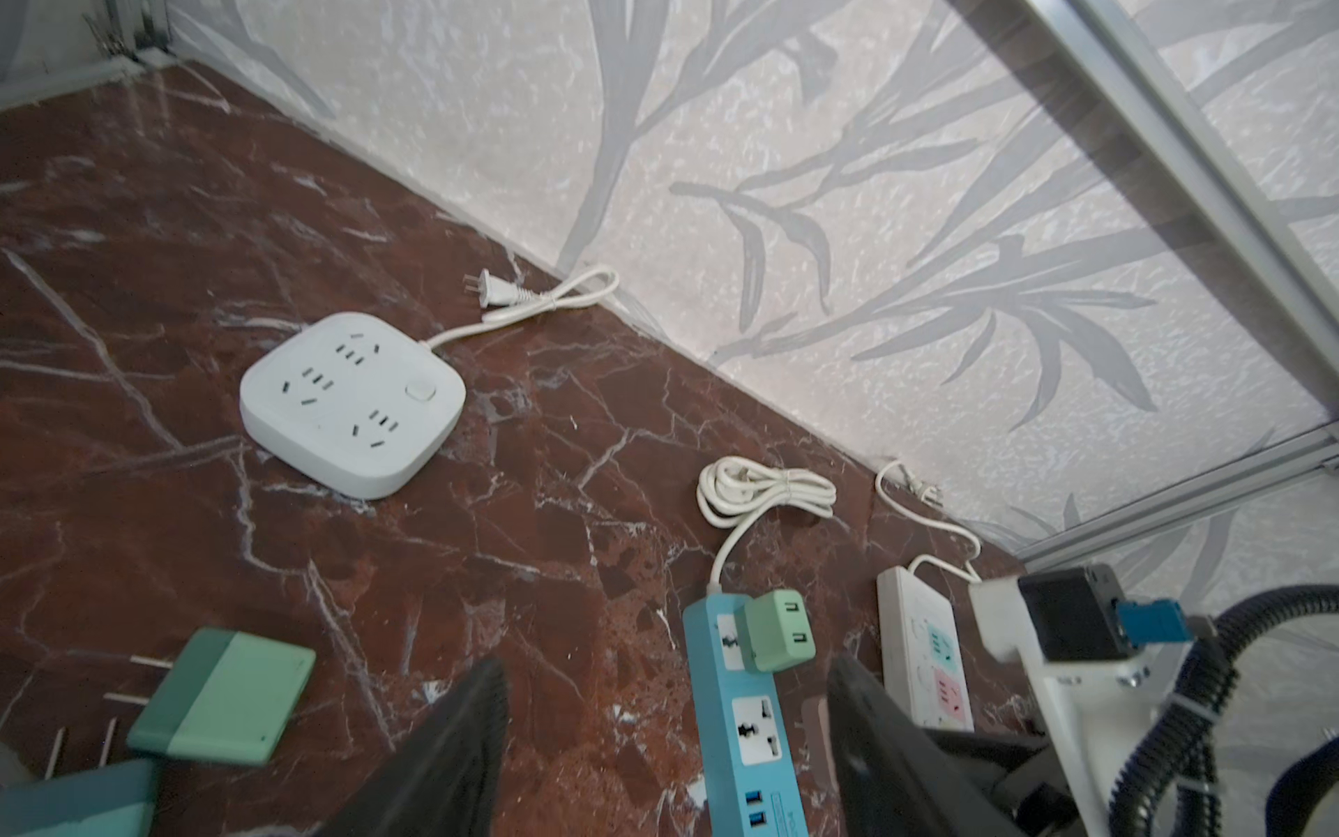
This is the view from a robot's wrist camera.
### Ignoring the half of the frame that the white square socket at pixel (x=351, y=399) is in, which half remains to look at, right or left?
right

### Suppose a depth sensor's output is colored so far things are bright and near things are dark. Which of the white square socket or the long white power strip at pixel (x=923, y=655) shows up darker?
the white square socket

### Held at the same distance in front of a wrist camera, which would block more of the view, the green plug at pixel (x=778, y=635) or the white square socket?
the white square socket

### Suppose a depth sensor's output is colored so far things are bright and near things are dark. Which of the long white power strip at pixel (x=923, y=655) or the white square socket shows up brighter?
the long white power strip

### Which way, right or left in the camera view, would the white square socket need to slide to close the horizontal gap with the long white power strip at pixel (x=923, y=655)?
right

### If both were moved onto an empty tray, which would take up less of its surface, the white square socket or the green plug?
the green plug

